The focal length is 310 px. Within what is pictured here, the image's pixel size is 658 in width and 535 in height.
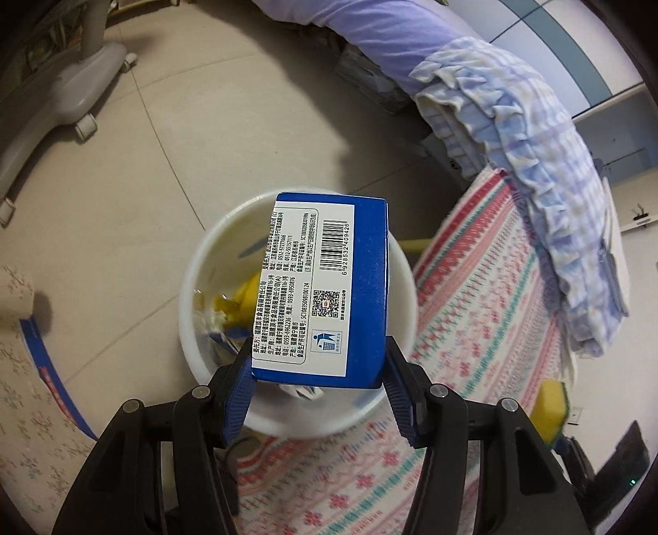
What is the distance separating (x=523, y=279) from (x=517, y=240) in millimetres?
61

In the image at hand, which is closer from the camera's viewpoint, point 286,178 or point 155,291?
point 155,291

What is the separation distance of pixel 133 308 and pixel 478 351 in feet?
1.804

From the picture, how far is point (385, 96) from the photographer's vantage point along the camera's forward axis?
68.1 cm

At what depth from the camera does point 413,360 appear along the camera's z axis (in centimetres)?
21.2

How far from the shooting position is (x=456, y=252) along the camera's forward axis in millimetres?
263

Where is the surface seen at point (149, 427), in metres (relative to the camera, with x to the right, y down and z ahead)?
(-0.050, 0.043, 0.054)

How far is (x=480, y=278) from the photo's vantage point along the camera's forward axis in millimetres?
256

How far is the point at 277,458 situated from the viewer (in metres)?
0.229

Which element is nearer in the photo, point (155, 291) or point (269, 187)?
point (155, 291)

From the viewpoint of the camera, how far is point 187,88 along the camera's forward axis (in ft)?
1.595

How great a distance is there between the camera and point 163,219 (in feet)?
1.449

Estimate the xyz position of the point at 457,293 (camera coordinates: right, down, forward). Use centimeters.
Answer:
(14.0, 1.4, 23.8)

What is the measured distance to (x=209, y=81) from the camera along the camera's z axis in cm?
51.3

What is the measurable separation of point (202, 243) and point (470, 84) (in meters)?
0.459

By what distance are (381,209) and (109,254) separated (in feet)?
1.730

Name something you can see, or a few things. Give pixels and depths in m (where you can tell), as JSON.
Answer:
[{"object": "blue carton", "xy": [324, 288], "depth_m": 0.097}, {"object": "grey wheeled stand", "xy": [61, 95]}, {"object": "sponge", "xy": [549, 405]}, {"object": "yellow packet", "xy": [243, 302], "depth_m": 0.250}, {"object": "white trash bin", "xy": [197, 263], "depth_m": 0.156}]

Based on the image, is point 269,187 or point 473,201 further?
point 269,187
